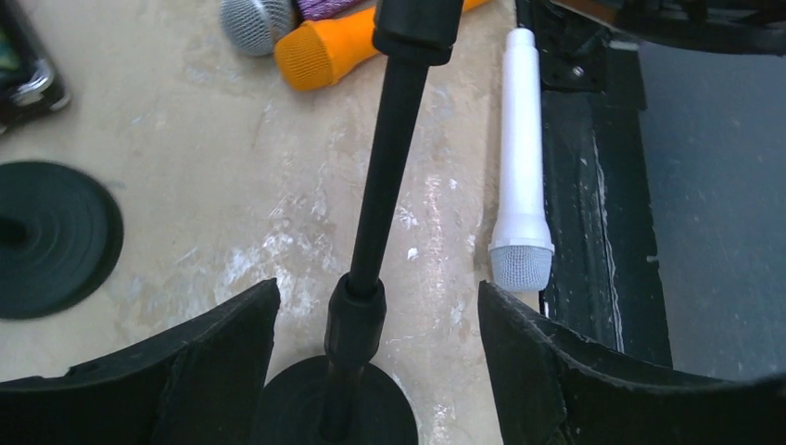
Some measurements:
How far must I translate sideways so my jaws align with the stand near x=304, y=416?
left: 0.053 m

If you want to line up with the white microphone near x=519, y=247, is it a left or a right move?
right

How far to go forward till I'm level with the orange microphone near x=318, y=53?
0.213 m

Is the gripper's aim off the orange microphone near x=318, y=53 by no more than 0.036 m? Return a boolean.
false

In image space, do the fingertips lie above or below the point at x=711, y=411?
above

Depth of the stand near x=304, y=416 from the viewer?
0.256 m

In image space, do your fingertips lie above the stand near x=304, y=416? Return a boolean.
true

